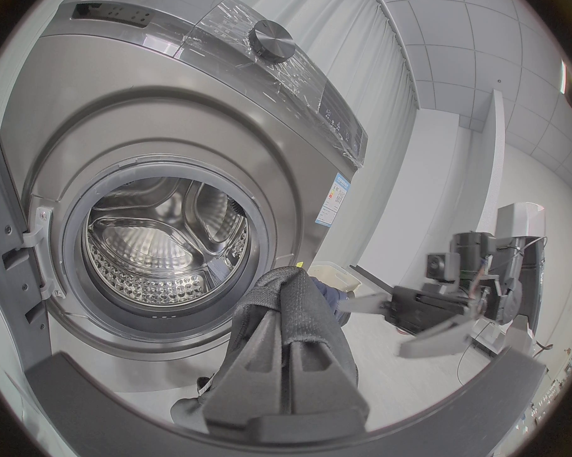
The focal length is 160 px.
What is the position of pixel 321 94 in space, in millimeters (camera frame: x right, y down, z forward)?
(56, -207, 204)

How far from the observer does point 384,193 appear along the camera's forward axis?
1.904m

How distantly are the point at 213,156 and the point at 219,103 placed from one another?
2.47 inches

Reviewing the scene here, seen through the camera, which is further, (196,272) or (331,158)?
(196,272)

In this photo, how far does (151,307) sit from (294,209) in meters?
0.361

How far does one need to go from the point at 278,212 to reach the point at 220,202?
32.8 centimetres

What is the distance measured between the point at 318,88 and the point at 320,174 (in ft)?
0.467

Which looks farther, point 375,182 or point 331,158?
point 375,182

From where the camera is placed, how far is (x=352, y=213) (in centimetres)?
157.8

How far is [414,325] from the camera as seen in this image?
0.132 metres

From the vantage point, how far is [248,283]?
313 millimetres

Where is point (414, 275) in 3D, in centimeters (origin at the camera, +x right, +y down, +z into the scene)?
(177.9, 65.6, 186.6)

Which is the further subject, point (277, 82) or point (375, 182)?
point (375, 182)

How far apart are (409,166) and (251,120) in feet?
8.768

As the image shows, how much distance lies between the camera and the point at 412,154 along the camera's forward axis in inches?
75.18

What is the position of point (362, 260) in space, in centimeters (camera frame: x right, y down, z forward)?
(114.2, 47.9, 228.6)

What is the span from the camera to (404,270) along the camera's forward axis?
192.3cm

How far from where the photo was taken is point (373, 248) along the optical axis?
2205 mm

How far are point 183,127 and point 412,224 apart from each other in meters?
2.554

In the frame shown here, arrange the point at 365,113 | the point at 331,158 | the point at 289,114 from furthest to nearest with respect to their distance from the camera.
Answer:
the point at 365,113
the point at 331,158
the point at 289,114

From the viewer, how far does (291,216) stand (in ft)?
0.971

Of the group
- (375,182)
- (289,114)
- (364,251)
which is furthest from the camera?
(364,251)

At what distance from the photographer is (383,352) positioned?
0.833m
